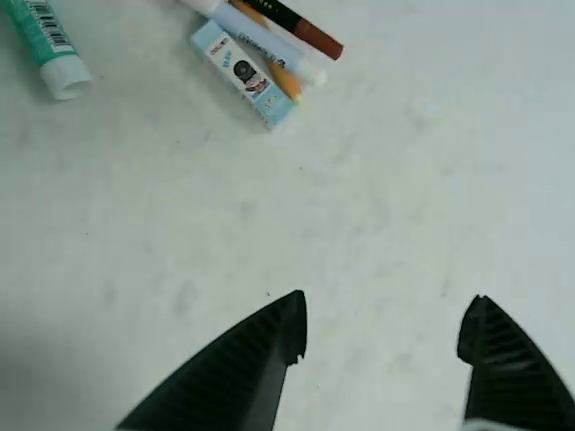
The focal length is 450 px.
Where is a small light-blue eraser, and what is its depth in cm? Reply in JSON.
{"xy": [242, 73], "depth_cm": 24.4}
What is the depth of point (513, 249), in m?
0.313
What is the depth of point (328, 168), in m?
0.271
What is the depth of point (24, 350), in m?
0.226
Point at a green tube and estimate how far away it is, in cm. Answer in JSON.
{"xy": [45, 45], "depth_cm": 21.2}
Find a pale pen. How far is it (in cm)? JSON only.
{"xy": [262, 42], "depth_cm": 25.3}
